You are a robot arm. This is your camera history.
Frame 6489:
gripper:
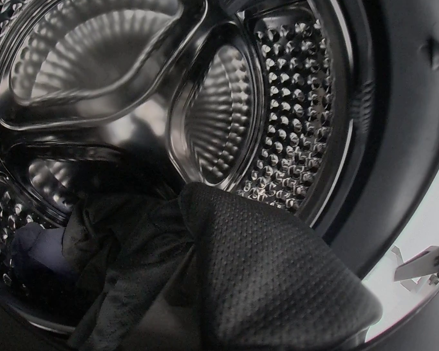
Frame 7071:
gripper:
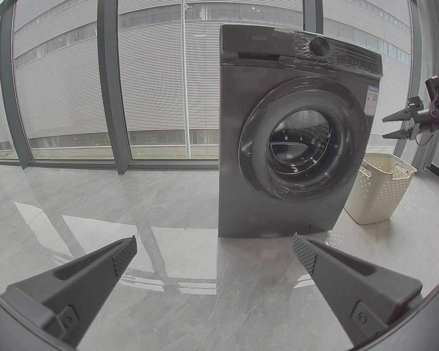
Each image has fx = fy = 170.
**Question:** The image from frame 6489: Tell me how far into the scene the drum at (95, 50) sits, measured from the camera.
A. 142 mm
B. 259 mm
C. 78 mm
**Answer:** A

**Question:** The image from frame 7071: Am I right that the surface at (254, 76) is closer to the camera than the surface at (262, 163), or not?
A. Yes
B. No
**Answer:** A

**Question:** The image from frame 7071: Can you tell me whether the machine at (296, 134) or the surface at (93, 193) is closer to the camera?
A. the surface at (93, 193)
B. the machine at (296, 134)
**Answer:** B

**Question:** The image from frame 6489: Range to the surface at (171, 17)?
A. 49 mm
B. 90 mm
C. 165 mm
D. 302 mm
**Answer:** C

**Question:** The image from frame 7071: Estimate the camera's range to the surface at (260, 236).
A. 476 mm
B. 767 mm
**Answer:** B

